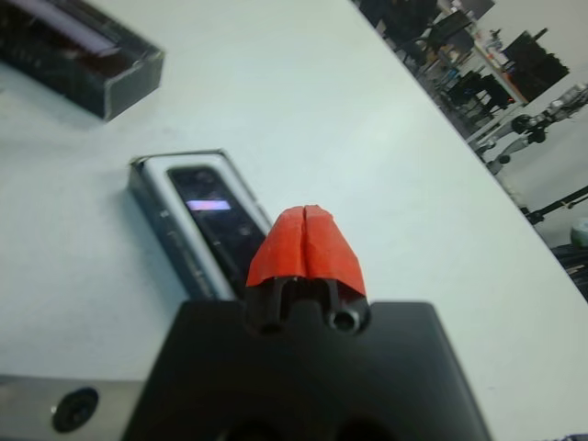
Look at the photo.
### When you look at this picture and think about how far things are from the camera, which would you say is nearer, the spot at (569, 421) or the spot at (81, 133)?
spot at (81, 133)

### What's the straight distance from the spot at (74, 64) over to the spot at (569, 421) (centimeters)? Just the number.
46.7

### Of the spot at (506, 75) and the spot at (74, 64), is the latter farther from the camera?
No.

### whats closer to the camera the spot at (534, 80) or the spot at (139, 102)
spot at (139, 102)

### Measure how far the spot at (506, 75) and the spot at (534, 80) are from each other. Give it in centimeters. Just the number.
27.2

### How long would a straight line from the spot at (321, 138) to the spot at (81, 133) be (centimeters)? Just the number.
18.2

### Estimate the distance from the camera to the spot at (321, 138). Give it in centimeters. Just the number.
25.9

